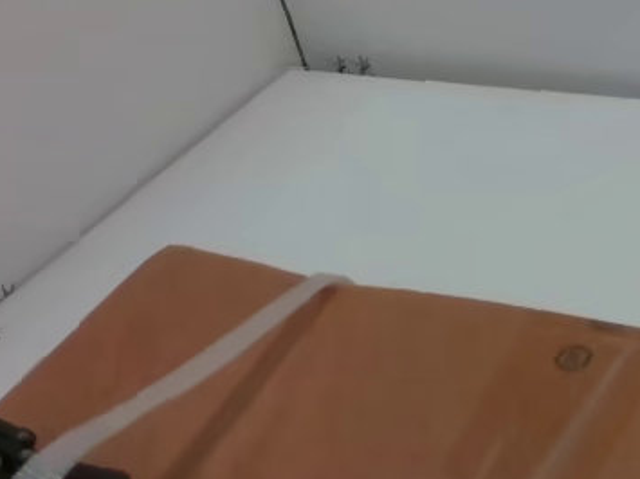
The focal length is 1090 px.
Q: Tell me if the spot at (388, 29) is nearer to the camera than 70 cm. Reply YES or NO.
A: NO.
Q: please estimate depth for the spot at (428, 166)
Report lengths in centimetres.
A: 75.3
Q: Is the spot at (563, 280) or is the spot at (18, 204) the farther one from the camera?
A: spot at (18, 204)
Q: Does the camera see the spot at (301, 409) from a shorter distance than the spot at (594, 42)? Reply YES or NO.
A: YES.
Q: Would the spot at (15, 123) be more than 170 cm from the camera in this shot? Reply YES or NO.
A: NO.
Q: Not the pixel distance, the real one: how far is the spot at (18, 204) from the spot at (301, 409) (centimetres)?
A: 33.0
Q: The spot at (563, 280) is how far from the spot at (594, 42) (centimetres)?
A: 22.0
